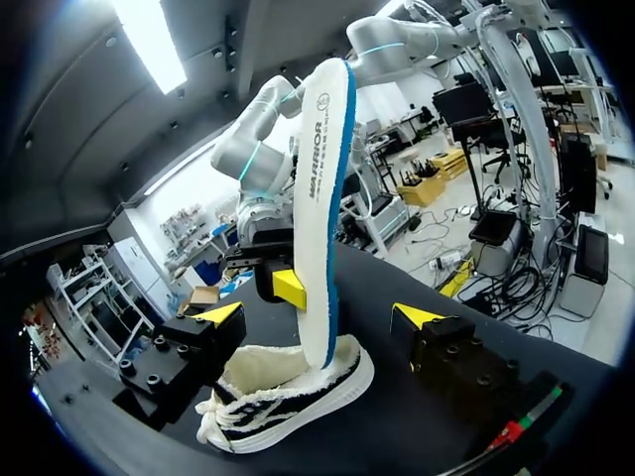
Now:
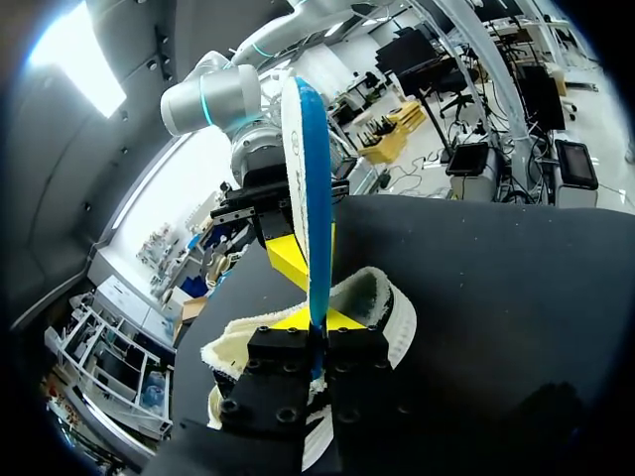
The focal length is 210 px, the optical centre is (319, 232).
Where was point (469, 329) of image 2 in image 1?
[399, 397]
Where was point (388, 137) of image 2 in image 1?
[428, 180]
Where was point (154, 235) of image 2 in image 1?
[182, 212]
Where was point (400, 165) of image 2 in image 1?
[433, 211]
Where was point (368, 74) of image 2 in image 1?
[424, 109]
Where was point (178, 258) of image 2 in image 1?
[200, 240]
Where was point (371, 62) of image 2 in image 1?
[429, 98]
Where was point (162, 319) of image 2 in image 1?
[167, 292]
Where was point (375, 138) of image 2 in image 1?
[415, 179]
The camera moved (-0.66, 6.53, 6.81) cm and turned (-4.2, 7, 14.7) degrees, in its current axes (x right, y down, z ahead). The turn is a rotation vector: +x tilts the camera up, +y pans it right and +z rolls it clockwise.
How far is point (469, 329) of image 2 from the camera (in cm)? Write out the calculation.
Same point in image 1: (399, 397)
Lens distortion: too large to triangulate
Depth ~ 11.3 cm
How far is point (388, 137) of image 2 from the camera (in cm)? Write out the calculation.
Same point in image 1: (428, 180)
Lens distortion: too large to triangulate
Depth ~ 196.0 cm
